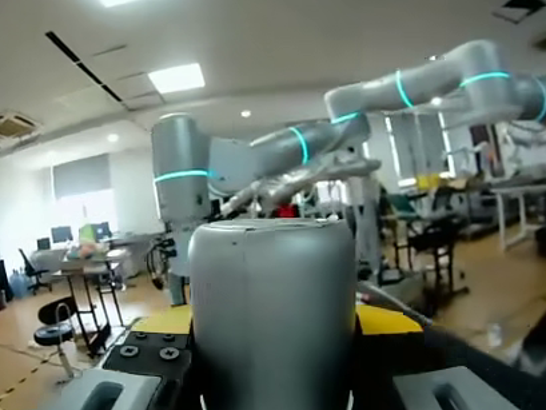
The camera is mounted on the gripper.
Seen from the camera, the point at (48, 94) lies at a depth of 92 inches.
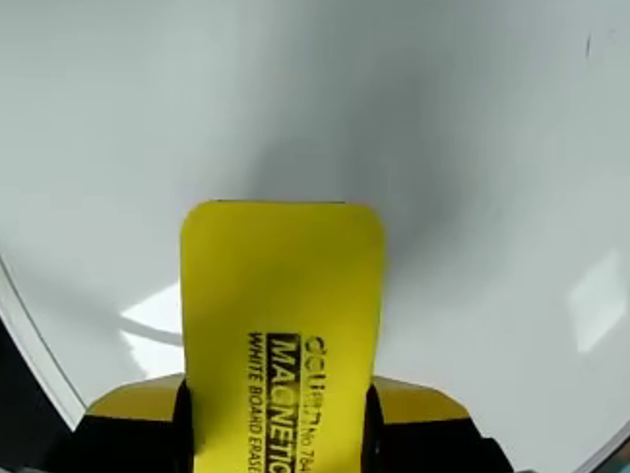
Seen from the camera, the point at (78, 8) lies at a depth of 6 inches.
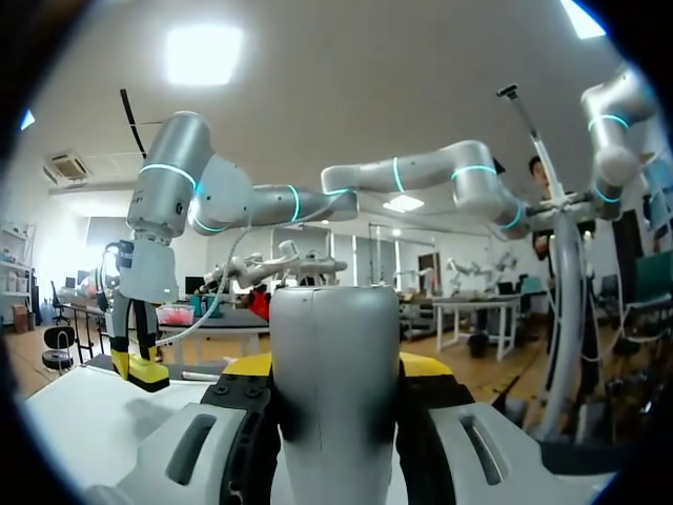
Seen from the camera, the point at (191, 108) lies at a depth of 57 inches.
